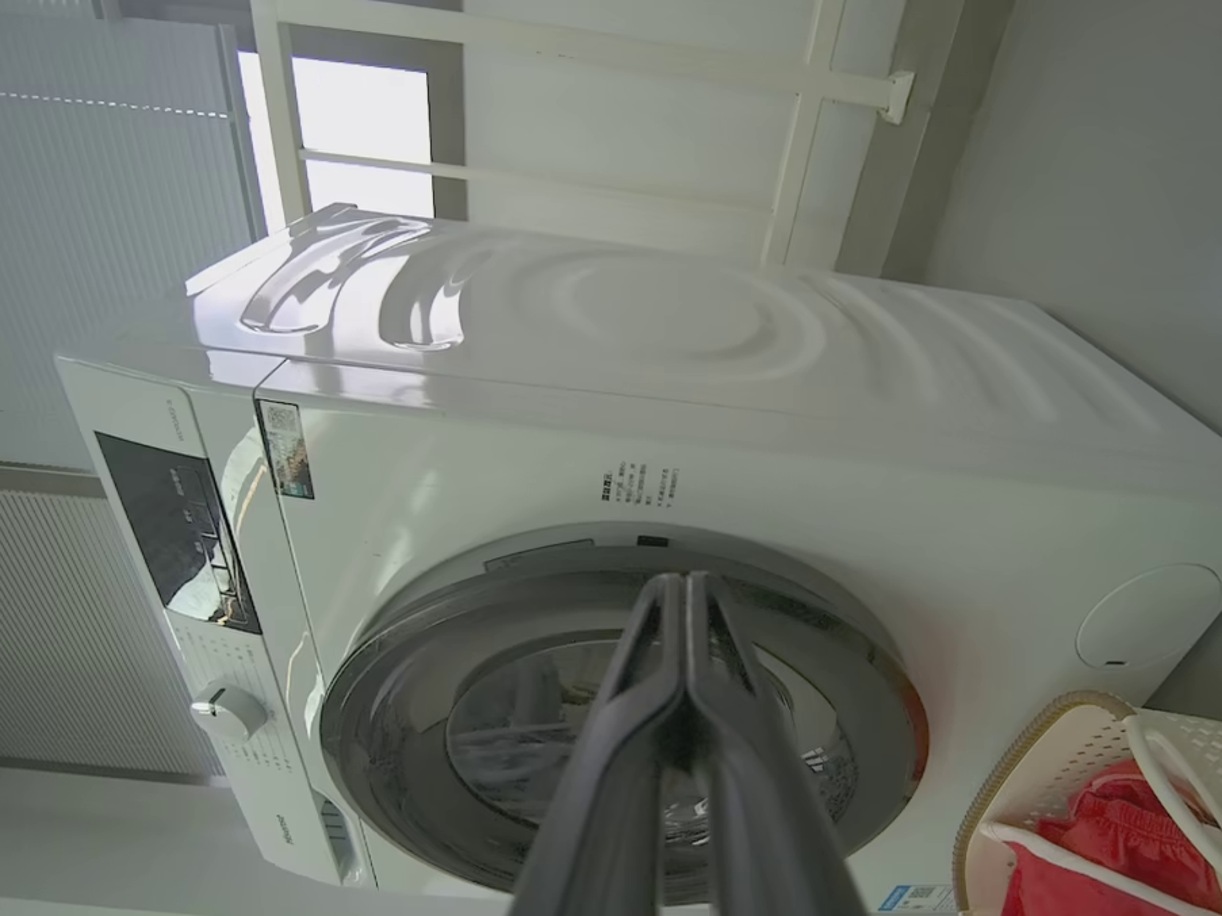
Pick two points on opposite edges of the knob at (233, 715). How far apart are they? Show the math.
Actual span ≈ 5.5 cm
Opposite edges: (202, 691), (254, 732)
Span in the image = √((254 − 202)² + (732 − 691)²) = 66 px
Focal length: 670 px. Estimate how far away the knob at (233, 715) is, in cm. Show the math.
Distance from the camera = focal length × actual span / span in the image = 670 × 5.5 / 66 = 55.8 cm
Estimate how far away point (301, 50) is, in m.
1.123
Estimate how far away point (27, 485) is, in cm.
157.1
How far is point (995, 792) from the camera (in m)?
0.561
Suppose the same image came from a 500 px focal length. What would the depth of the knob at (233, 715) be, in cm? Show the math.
Distance from the camera = focal length × actual span / span in the image = 500 × 5.5 / 66 = 41.7 cm
